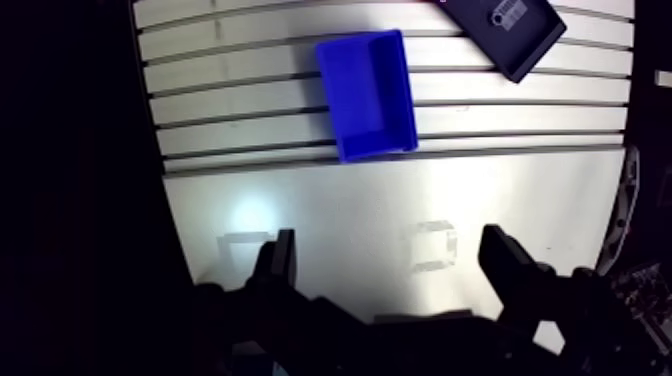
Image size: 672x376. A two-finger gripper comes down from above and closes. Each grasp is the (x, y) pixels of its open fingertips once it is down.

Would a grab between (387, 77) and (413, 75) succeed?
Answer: Yes

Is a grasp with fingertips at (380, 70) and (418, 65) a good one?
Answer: Yes

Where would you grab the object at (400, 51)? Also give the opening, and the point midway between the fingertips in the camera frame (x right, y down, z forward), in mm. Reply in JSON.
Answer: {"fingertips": [[386, 83], [416, 78]], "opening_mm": 40, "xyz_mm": [102, -141, 468]}

